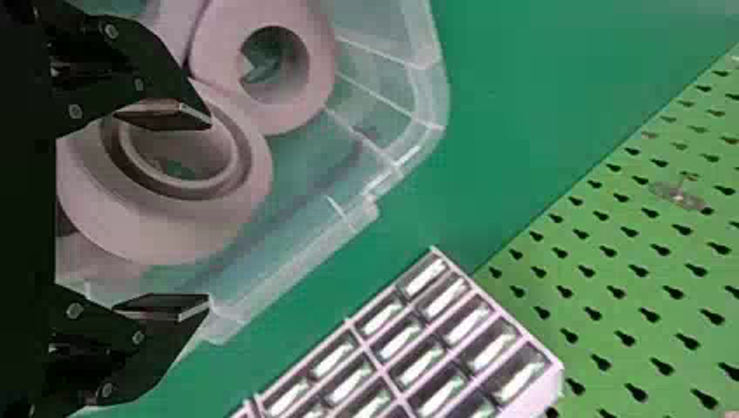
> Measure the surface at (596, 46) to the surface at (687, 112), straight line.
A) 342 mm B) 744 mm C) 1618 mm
A)
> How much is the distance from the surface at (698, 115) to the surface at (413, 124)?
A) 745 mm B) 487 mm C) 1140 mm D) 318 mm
A)
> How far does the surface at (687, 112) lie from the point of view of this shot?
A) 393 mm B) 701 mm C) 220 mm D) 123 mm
B)
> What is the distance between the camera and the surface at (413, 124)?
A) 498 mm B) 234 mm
B)
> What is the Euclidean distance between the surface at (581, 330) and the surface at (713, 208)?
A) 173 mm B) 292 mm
B)
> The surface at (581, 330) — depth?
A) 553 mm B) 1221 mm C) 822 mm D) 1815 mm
A)
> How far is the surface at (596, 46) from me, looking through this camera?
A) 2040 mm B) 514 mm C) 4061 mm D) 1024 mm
B)
